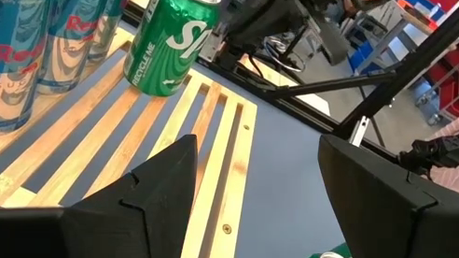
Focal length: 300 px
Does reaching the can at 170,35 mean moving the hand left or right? Left, no doubt.
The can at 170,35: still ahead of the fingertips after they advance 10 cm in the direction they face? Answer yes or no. Yes.
